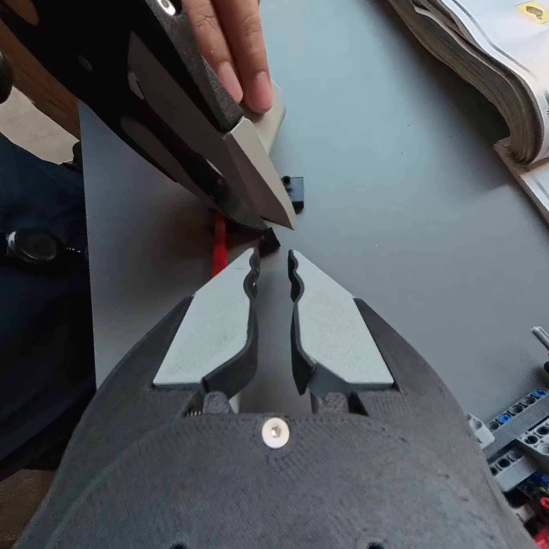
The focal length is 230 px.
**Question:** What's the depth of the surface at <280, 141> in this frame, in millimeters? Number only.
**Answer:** 180

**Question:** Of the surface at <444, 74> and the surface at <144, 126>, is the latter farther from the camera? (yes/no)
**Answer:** No.

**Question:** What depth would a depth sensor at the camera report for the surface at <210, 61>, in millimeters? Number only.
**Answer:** 100

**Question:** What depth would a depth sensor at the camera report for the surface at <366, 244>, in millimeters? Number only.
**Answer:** 160

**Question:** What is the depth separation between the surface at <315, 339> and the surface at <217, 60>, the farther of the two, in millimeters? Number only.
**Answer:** 23

